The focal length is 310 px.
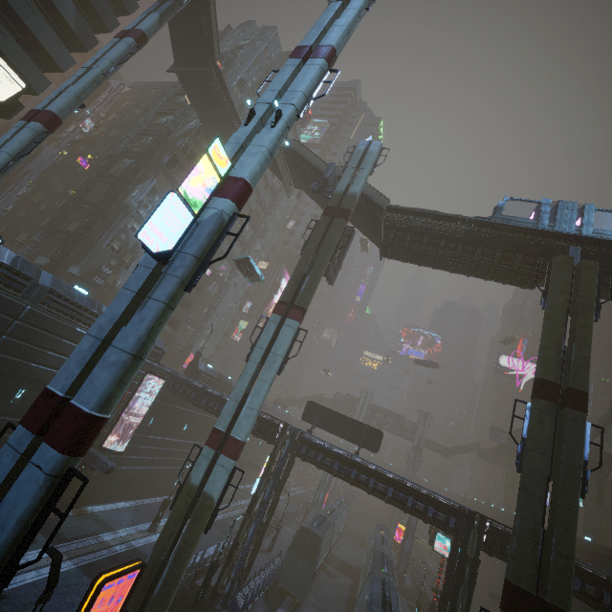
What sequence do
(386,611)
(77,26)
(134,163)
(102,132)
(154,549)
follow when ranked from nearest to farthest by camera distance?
(154,549) < (386,611) < (77,26) < (134,163) < (102,132)

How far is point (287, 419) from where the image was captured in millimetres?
66500

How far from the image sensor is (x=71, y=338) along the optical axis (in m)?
19.8

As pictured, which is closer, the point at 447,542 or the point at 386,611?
the point at 386,611

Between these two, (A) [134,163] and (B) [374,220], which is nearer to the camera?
(B) [374,220]

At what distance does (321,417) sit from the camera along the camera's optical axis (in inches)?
1170

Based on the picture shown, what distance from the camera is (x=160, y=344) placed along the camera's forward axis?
90.8ft

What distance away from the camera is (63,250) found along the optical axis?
1154 inches

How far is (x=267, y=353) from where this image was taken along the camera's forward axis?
19688mm

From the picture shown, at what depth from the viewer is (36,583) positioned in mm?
15734

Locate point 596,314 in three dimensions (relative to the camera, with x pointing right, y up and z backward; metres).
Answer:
(15.89, -0.44, -16.75)

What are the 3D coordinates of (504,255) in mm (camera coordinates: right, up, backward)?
(14296, 3617, -22047)

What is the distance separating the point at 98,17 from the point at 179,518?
39.0 m

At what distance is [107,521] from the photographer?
23938mm

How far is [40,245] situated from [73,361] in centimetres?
3106

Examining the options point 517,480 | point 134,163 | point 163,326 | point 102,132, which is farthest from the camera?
point 517,480

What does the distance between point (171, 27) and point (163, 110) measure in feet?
35.0

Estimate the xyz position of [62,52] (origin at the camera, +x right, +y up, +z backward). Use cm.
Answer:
(-1951, 2035, -2453)

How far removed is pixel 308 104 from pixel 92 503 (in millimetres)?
32802

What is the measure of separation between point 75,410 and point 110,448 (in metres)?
19.8

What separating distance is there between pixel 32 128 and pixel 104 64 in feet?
21.2

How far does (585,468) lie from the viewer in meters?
13.9

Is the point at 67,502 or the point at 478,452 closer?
the point at 67,502
